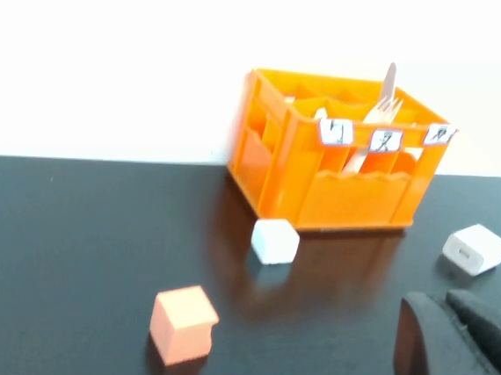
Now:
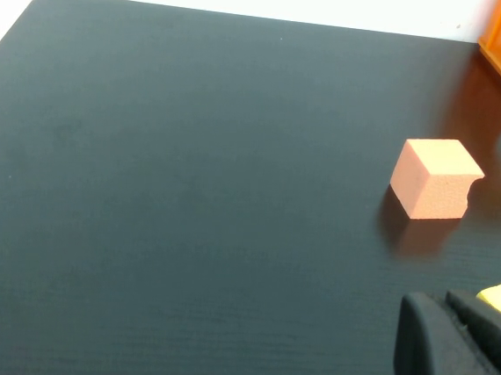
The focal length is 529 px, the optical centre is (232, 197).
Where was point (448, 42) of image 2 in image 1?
[205, 166]
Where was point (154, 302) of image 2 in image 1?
out of view
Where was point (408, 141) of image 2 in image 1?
[158, 297]
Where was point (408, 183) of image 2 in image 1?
[161, 333]
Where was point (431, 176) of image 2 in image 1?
[175, 330]
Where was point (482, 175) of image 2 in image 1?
[217, 319]
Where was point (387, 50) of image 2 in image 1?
[151, 181]
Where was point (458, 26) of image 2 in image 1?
[211, 153]
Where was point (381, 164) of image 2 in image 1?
[143, 309]
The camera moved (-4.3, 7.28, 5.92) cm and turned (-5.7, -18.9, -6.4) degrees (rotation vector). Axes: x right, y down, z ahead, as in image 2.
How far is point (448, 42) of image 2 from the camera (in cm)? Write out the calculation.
In image 1: (205, 166)
Lens distortion: small
With the camera's turn undone = (205, 166) rotated by (5.7, 18.9, 6.4) degrees = (391, 117)
Shift in y = 117 - 42 = 75 px
Pixels from centre = 117 - 197 = -80 px
Depth = (focal length * move down - pixels from centre * move ahead) / shift = (529 * 7.28 - (-80) * 5.92) / 75 = (3851.12 - (-473.6)) / 75 = 4324.72 / 75 = 57.7 cm
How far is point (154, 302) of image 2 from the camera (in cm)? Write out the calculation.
In image 1: out of view, so can't triangulate
Depth by eye ~ 27.2 cm
